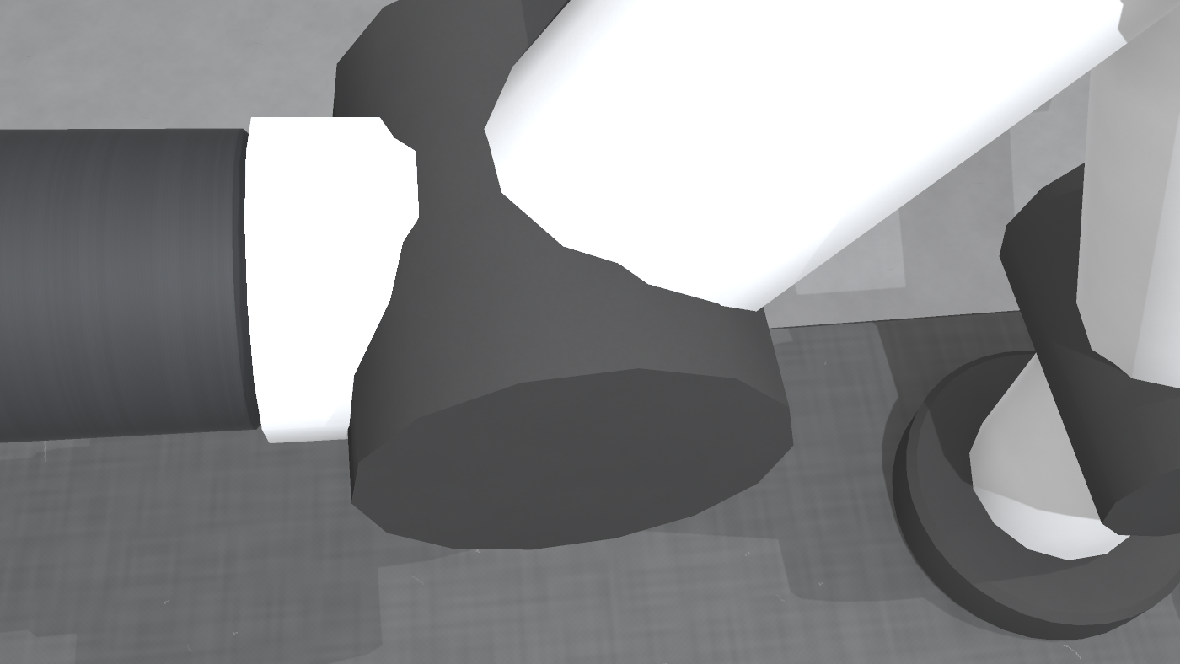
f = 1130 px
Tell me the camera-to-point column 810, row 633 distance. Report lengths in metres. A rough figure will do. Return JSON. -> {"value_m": 0.53}
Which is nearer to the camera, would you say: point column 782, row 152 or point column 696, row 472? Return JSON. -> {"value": "point column 782, row 152"}
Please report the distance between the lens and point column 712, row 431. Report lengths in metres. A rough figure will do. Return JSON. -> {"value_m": 0.26}
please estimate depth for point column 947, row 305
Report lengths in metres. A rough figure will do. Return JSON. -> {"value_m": 1.52}
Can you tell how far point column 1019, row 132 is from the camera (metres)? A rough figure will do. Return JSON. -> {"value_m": 1.67}
